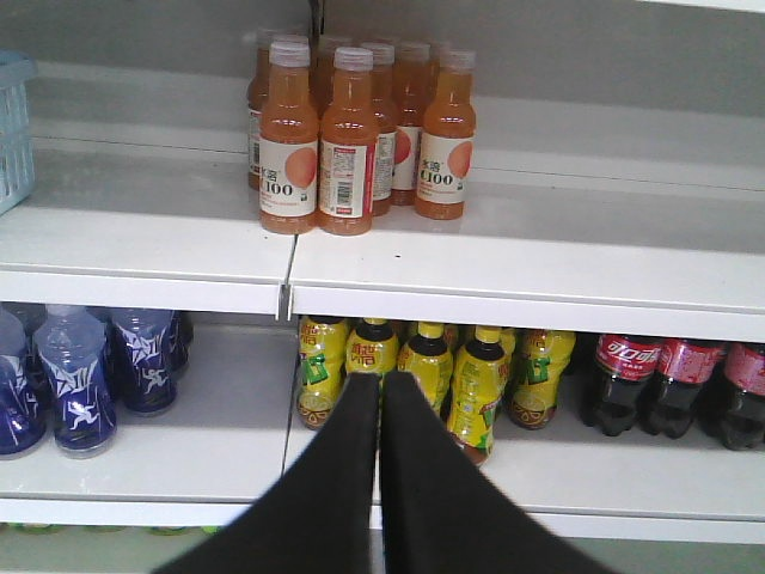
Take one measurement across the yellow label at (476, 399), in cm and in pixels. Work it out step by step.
Real span ≈ 5.3 cm
Edges: (453, 395), (497, 404)
Span in pixels = sqrt((497 - 453)^2 + (404 - 395)^2) = 45 px
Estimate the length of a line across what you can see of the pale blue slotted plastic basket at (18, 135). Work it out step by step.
Real span ≈ 15.7 cm
Edges: (18, 53), (18, 201)
Span in pixels = 201 - 53 = 148 px
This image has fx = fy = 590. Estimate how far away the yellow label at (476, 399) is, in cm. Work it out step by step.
Distance from the camera = focal length * real span / span in pixels = 590 * 5.3 / 45 = 69.5 cm
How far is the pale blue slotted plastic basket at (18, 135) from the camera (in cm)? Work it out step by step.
Distance from the camera = focal length * real span / span in pixels = 590 * 15.7 / 148 = 62.6 cm
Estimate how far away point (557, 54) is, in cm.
80.8
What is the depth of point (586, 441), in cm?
84.0
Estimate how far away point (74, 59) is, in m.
0.793
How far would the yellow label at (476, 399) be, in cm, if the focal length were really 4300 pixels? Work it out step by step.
Distance from the camera = focal length * real span / span in pixels = 4300 * 5.3 / 45 = 506.4 cm
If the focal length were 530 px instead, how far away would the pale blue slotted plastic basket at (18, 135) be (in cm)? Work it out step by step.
Distance from the camera = focal length * real span / span in pixels = 530 * 15.7 / 148 = 56.2 cm
